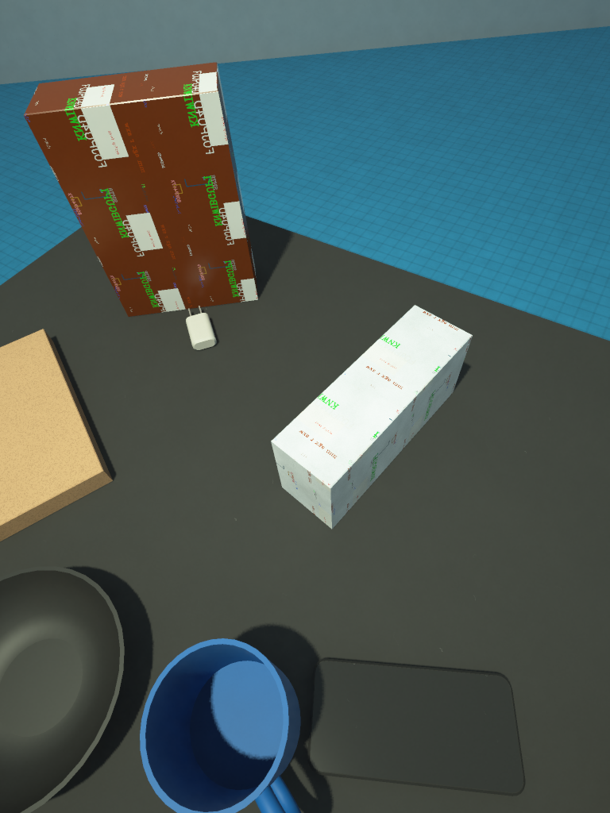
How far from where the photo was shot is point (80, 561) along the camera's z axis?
15.84 inches

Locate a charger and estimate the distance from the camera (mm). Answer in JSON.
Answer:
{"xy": [200, 331], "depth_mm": 527}

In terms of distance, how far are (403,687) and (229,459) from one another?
9.41 inches

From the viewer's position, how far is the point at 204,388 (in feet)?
1.643

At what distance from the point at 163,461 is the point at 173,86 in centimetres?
33.1

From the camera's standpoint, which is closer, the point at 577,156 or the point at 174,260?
the point at 174,260

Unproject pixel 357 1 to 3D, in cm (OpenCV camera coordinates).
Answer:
(27.0, -210.3, 240.4)

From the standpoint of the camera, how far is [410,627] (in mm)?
358

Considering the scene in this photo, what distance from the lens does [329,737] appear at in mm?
315

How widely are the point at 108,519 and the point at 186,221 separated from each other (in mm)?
303

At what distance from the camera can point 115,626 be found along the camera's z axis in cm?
33.8

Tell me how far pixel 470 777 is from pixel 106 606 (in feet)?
0.906

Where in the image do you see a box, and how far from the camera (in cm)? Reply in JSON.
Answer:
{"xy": [369, 414], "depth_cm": 36.6}

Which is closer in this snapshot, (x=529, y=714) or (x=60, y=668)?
(x=529, y=714)

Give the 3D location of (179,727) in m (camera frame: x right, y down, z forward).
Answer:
(-0.083, 0.212, 0.306)

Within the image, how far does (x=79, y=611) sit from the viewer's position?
1.204 ft

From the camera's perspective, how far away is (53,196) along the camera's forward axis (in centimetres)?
192.1

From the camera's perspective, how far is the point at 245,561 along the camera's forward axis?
394mm

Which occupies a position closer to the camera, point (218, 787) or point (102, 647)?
point (218, 787)
